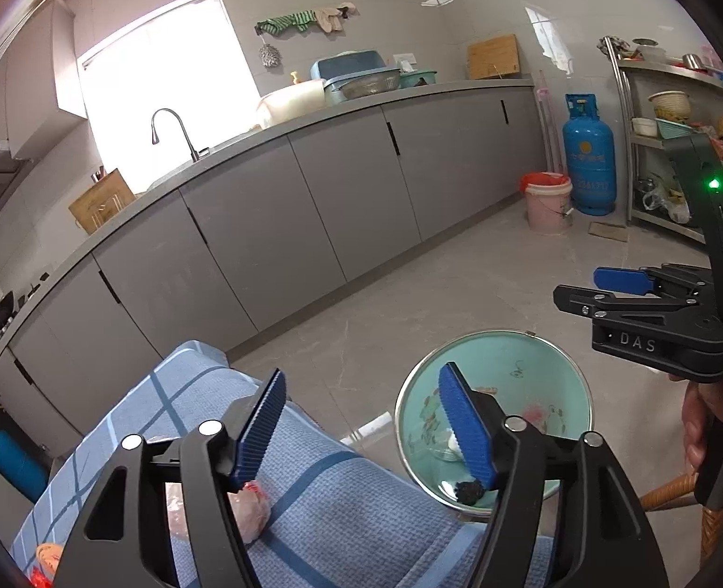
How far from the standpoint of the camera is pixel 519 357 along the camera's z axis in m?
0.330

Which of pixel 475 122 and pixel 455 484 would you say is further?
pixel 475 122

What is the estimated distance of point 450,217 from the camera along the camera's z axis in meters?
1.356

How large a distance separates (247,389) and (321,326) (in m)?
0.919

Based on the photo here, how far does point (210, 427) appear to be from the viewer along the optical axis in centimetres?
7.1

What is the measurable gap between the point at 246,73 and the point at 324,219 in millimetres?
1019

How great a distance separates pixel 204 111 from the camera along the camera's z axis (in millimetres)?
1129

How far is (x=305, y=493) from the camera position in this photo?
153 mm

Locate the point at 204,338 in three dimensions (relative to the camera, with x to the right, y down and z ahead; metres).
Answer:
(-0.630, 0.179, 1.034)

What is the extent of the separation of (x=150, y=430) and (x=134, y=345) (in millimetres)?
940

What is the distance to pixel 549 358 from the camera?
0.291m

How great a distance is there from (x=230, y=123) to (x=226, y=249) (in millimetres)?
810

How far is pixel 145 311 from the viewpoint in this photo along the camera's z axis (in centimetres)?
88.0

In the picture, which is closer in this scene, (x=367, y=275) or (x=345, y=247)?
(x=345, y=247)

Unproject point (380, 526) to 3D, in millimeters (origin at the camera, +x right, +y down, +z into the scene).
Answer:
(11, 130, 123)

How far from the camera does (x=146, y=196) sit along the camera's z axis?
2.439ft
